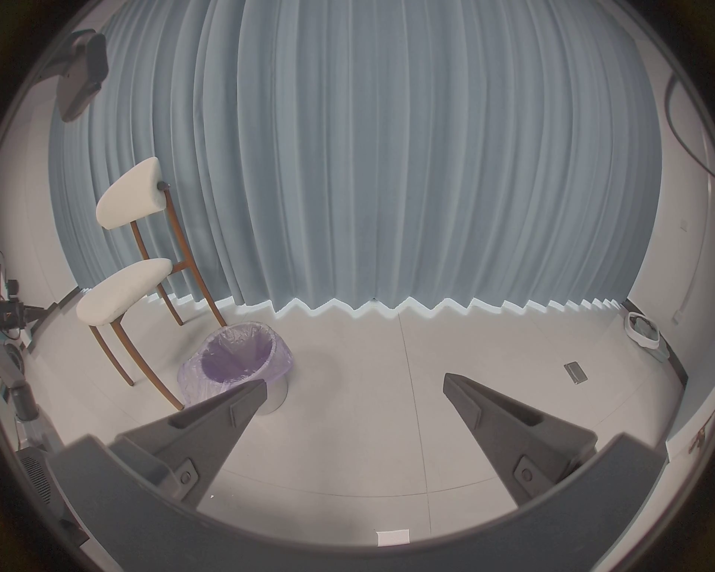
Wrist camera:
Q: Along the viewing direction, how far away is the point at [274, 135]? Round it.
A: approx. 61 cm
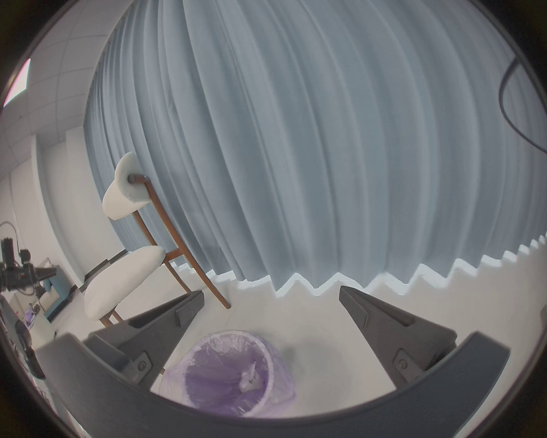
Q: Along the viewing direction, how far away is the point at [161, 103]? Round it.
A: approx. 49 cm
